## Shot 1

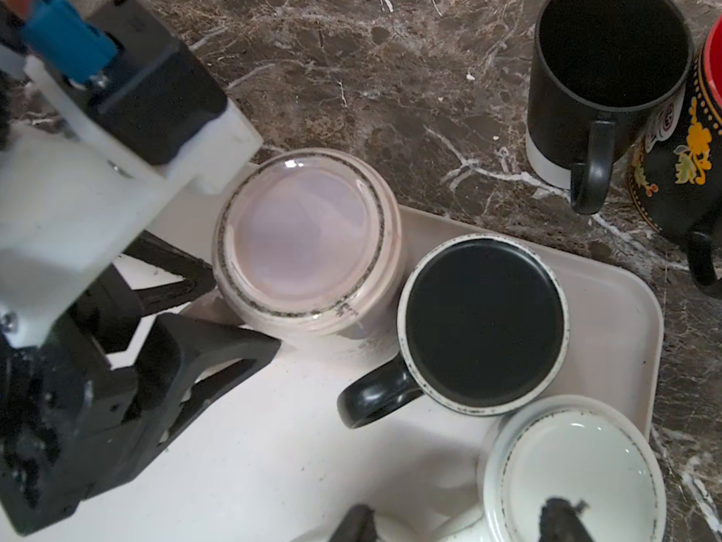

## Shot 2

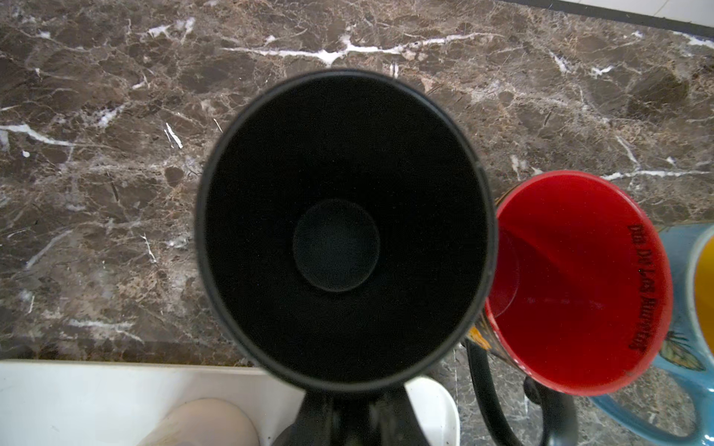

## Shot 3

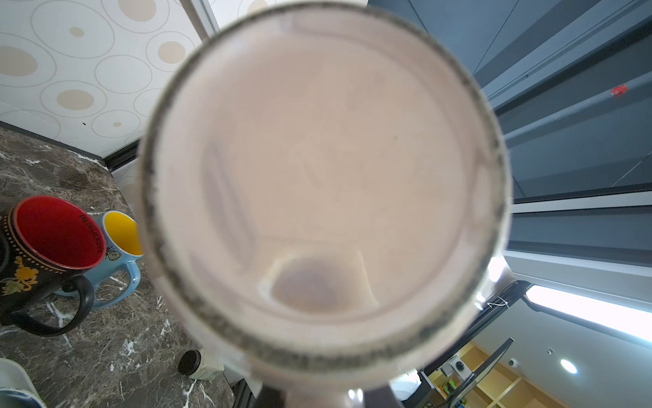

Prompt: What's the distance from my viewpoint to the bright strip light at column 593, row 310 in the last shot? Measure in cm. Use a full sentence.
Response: The range from the camera to the bright strip light at column 593, row 310 in the last shot is 56.5cm.

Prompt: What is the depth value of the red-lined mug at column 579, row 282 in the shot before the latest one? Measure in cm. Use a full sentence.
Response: The red-lined mug at column 579, row 282 in the shot before the latest one appears at a camera distance of 16.9cm.

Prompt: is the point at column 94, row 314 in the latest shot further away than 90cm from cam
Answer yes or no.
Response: No

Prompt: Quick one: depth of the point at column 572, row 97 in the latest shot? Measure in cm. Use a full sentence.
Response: Along the camera's viewing axis, the point at column 572, row 97 in the latest shot is 189.6cm out.

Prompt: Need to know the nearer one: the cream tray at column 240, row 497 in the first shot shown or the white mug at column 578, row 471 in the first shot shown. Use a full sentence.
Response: From the camera's viewpoint, the closer of the cream tray at column 240, row 497 in the first shot shown and the white mug at column 578, row 471 in the first shot shown is the white mug.

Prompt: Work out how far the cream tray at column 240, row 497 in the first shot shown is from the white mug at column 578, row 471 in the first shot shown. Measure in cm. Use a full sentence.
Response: The white mug at column 578, row 471 in the first shot shown lies at a distance from the cream tray at column 240, row 497 in the first shot shown of about 20.4cm.

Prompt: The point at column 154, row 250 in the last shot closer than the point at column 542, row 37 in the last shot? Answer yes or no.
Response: Yes

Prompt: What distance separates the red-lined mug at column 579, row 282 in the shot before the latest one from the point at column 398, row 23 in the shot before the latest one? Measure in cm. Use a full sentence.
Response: The distance separating the red-lined mug at column 579, row 282 in the shot before the latest one and the point at column 398, row 23 in the shot before the latest one is roughly 27.3cm.

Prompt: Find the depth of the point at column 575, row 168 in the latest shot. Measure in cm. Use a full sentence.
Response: Relative to the camera, the point at column 575, row 168 in the latest shot sits at a depth of 207.1cm.

